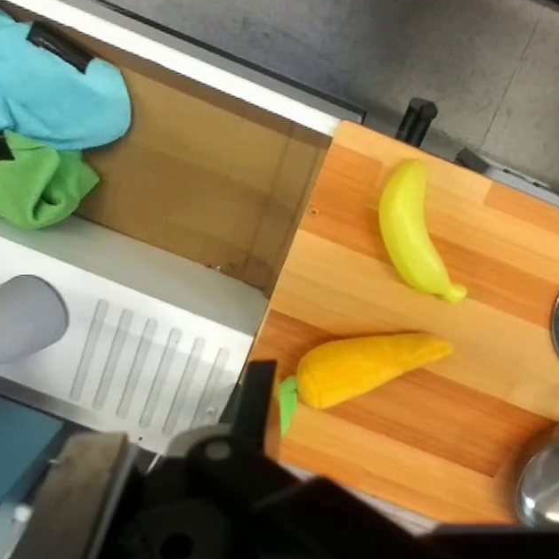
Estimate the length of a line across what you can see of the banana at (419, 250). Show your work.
Actual span ~ 8.4 cm
Endpoints: (393, 171), (434, 294)
Span in pixels = sqrt((434 - 393)**2 + (294 - 171)**2) = 130 px
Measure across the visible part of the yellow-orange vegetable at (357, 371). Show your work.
Actual span ~ 3.9 cm
Endpoints: (343, 340), (367, 391)
Span in pixels = sqrt((367 - 343)**2 + (391 - 340)**2) = 56 px
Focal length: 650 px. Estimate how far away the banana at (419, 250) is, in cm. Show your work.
Depth = focal length * actual span / span in pixels = 650 * 8.4 / 130 = 42.0 cm
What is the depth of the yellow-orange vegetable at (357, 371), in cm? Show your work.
Depth = focal length * actual span / span in pixels = 650 * 3.9 / 56 = 45.3 cm
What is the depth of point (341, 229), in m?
0.442
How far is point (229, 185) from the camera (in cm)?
52.1
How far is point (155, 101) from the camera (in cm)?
50.3
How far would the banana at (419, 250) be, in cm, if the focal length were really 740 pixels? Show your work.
Depth = focal length * actual span / span in pixels = 740 * 8.4 / 130 = 47.8 cm
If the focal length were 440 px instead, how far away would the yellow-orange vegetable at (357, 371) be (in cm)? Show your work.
Depth = focal length * actual span / span in pixels = 440 * 3.9 / 56 = 30.6 cm
